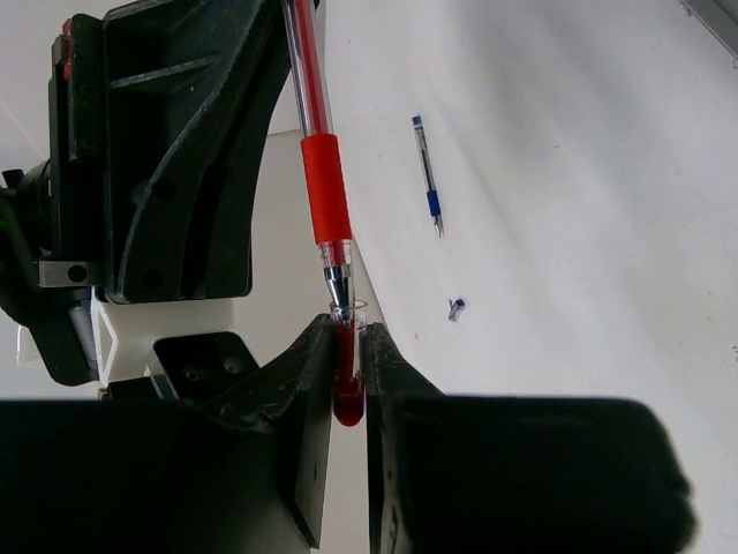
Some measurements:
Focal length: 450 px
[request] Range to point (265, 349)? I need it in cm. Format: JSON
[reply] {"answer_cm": 82.0}
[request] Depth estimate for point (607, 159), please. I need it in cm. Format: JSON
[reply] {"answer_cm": 27.2}
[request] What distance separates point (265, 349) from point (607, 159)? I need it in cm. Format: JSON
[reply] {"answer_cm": 66.9}
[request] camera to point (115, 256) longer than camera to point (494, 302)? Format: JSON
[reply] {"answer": false}
